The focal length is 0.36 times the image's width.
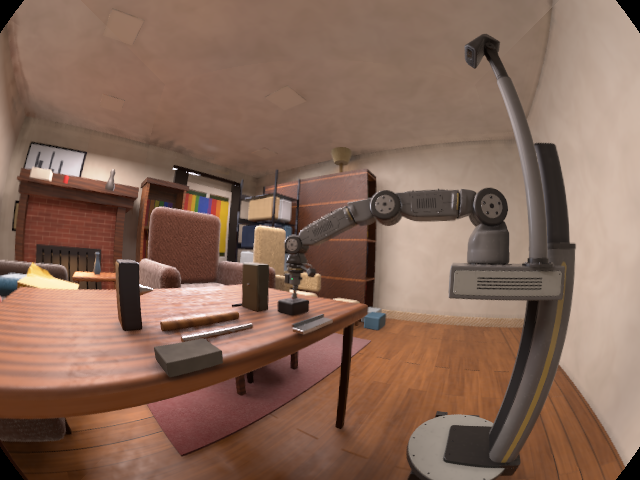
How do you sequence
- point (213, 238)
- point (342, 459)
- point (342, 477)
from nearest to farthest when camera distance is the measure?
point (342, 477)
point (342, 459)
point (213, 238)

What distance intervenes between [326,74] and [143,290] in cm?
236.0

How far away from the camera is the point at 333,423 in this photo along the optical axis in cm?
100.4

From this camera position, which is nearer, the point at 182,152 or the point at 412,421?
the point at 412,421

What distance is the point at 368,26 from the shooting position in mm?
1235

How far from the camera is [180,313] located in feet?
2.139

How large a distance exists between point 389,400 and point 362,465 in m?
0.610

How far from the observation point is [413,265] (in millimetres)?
3237

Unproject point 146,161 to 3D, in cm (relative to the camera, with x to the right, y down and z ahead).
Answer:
(-307.9, -139.3, 309.4)

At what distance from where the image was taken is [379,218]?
68.4 centimetres

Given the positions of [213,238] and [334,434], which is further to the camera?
[213,238]

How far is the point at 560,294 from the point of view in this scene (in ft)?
1.023

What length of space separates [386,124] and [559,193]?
2825 millimetres

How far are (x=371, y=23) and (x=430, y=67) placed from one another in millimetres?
757

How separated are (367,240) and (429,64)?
238.4cm

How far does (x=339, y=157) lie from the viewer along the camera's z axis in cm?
365.1

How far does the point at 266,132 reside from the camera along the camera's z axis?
3160 millimetres

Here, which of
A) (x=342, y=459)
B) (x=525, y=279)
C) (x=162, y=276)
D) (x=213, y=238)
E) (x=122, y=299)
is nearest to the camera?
(x=525, y=279)

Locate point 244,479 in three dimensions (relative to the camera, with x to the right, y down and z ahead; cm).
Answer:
(-31.2, 99.1, 53.7)

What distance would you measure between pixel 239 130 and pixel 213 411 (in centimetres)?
342.1

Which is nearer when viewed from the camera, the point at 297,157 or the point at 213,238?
the point at 213,238

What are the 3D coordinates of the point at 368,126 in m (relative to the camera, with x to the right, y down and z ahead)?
(0.678, -1.587, 2.894)

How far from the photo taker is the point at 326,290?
3.496 m
